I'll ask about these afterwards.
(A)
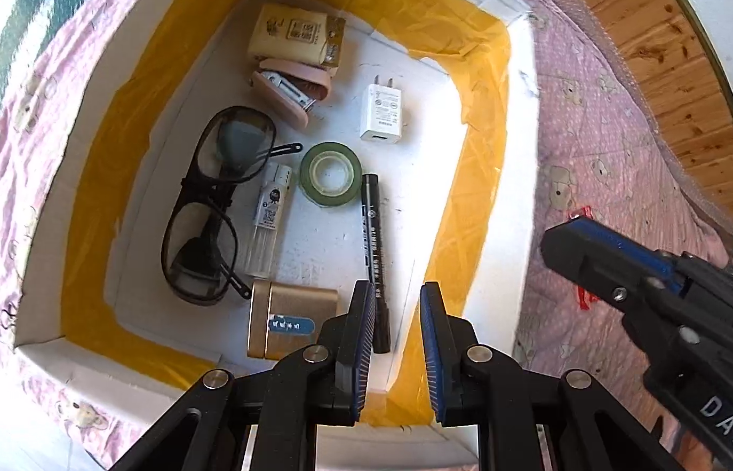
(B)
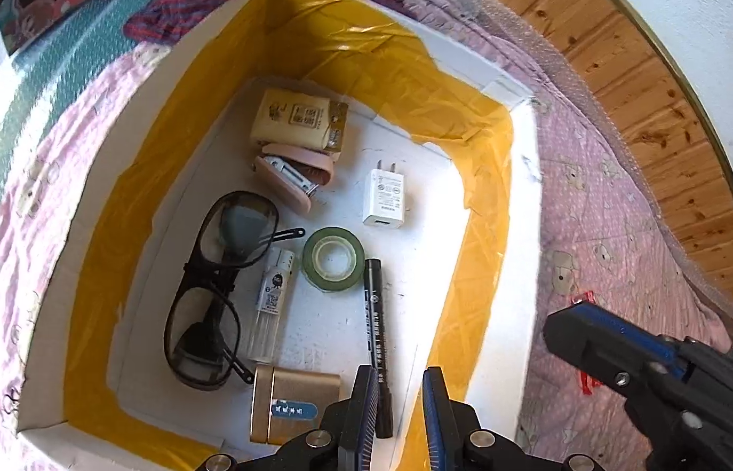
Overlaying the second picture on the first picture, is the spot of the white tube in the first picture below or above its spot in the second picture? above
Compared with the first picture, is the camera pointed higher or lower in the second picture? higher
